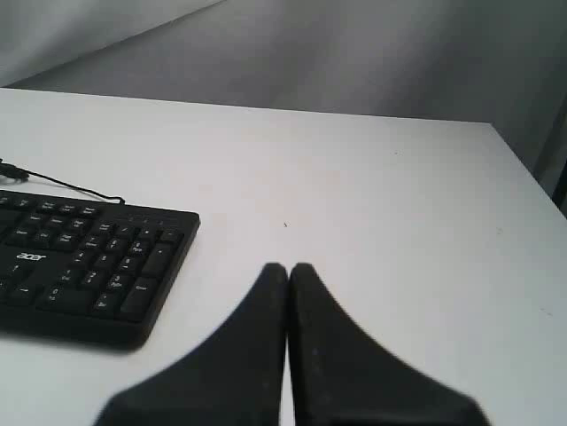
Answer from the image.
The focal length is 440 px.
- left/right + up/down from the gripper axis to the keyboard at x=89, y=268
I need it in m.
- It's 0.150 m to the left and 0.100 m down.
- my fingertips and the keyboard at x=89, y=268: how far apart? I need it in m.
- Around 0.272 m, I'd say.
